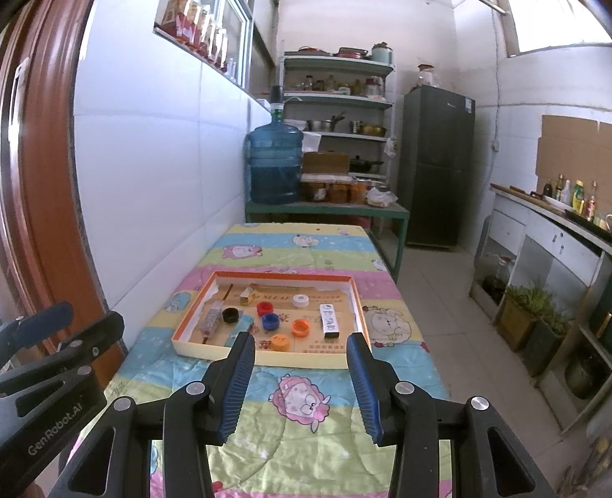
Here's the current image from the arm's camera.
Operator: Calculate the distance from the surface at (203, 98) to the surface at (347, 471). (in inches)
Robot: 33.7 in.
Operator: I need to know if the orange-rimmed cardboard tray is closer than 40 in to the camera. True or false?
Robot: True.
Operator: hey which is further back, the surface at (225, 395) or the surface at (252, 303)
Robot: The surface at (252, 303).
